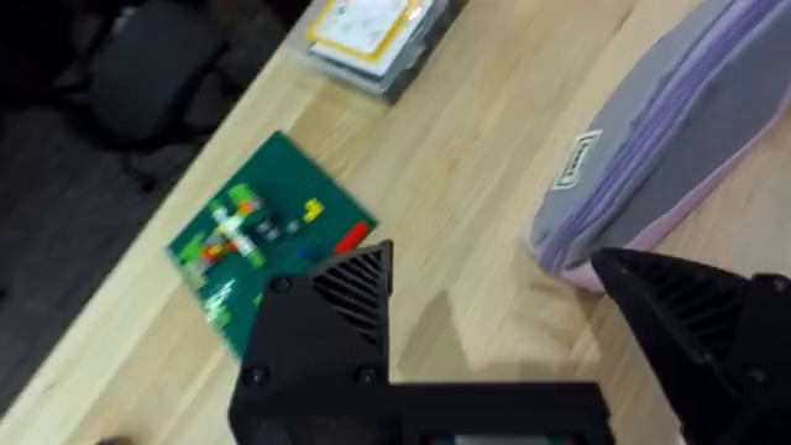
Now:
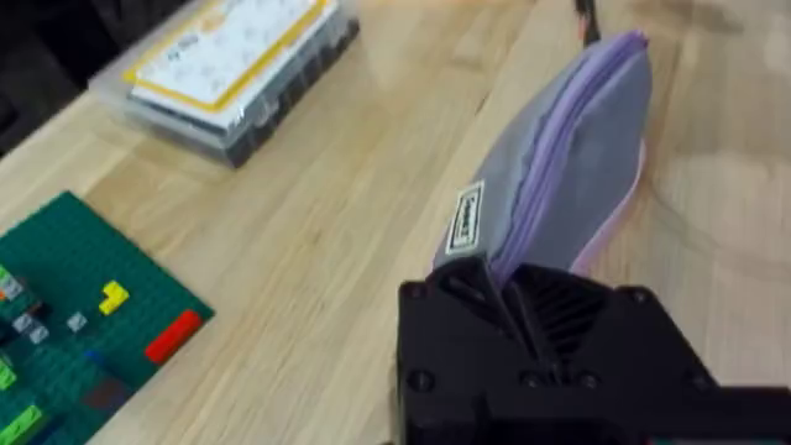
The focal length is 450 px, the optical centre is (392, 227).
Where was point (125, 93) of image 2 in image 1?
[306, 50]
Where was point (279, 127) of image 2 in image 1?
[425, 66]
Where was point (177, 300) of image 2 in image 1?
[353, 214]
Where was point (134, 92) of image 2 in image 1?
[312, 48]
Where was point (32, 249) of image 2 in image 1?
[262, 174]
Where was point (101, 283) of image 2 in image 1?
[305, 200]
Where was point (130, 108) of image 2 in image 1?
[311, 62]
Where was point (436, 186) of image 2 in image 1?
[563, 114]
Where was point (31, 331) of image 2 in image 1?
[269, 231]
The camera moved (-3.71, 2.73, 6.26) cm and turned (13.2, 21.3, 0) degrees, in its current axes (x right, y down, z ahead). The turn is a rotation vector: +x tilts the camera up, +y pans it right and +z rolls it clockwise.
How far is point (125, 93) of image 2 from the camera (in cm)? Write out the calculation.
Match in image 1: (306, 50)
Lens distortion: small
Corrected for the turn = (306, 50) rotated by (-13.2, -21.3, 0) degrees = (122, 145)
Shift in y = 145 − 93 = 52 px
Pixels from centre = 145 − 227 = -82 px
Depth = (focal length × move down − pixels from centre × move ahead) / shift = (450 × 2.73 − (-82) × 6.26) / 52 = (1228.5 − (-513.32)) / 52 = 1741.82 / 52 = 33.5 cm
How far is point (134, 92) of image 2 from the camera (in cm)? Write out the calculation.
Match in image 1: (312, 48)
Lens distortion: small
Corrected for the turn = (312, 48) rotated by (-13.2, -21.3, 0) degrees = (130, 144)
Shift in y = 144 − 92 = 52 px
Pixels from centre = 144 − 227 = -83 px
Depth = (focal length × move down − pixels from centre × move ahead) / shift = (450 × 2.73 − (-83) × 6.26) / 52 = (1228.5 − (-519.58)) / 52 = 1748.08 / 52 = 33.6 cm
